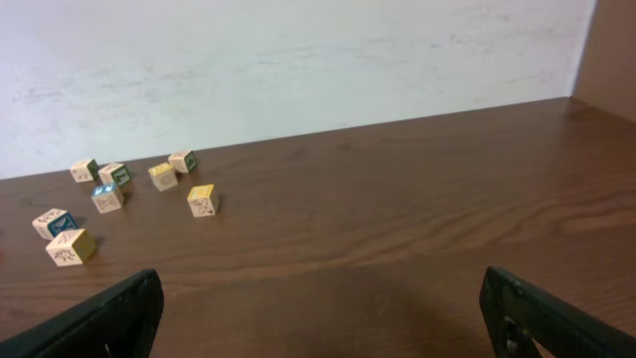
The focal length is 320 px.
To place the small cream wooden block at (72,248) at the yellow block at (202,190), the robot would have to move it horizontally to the right in the image.
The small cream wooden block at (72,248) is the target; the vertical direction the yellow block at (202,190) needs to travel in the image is down.
